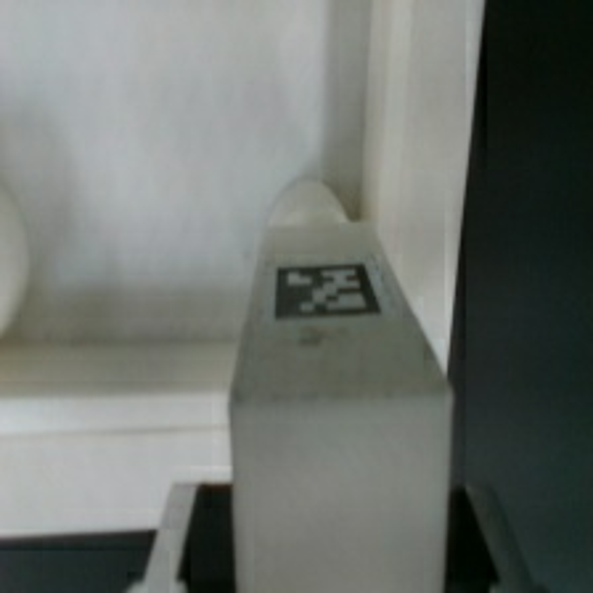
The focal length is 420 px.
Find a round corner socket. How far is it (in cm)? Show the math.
Location: (300, 202)
Edges: (275, 205), (338, 201)
Span in the image = sqrt((338 - 275)^2 + (205 - 201)^2) = 63 px
Actual span ≈ 2.3 cm
Depth = focal length * actual span / span in the image = 420 * 2.3 / 63 = 15.3 cm
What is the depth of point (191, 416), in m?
0.138
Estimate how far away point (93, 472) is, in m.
0.136
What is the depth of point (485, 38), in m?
0.151
